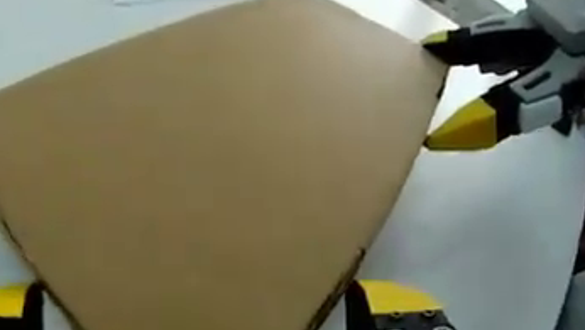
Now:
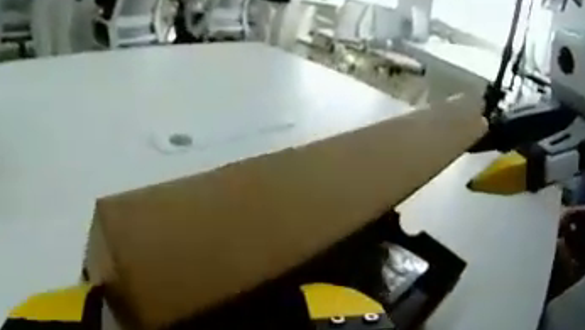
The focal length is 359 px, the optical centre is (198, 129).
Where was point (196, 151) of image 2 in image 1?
[159, 4]
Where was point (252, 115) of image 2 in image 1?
out of view
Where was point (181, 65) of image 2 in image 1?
out of view
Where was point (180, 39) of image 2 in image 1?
out of view
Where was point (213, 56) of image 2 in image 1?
out of view
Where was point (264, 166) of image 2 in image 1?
moved
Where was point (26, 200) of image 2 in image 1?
out of view
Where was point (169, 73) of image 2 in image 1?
out of view
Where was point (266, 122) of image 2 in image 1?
out of view
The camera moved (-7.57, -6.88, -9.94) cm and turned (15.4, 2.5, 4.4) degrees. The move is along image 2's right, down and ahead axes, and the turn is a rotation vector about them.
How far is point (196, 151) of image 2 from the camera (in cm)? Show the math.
Same point in image 1: (159, 4)
Lens distortion: too large to triangulate
Depth by eye ≈ 57.0 cm
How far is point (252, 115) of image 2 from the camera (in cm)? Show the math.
Same point in image 1: out of view, so can't triangulate
Depth by eye ≈ 71.2 cm
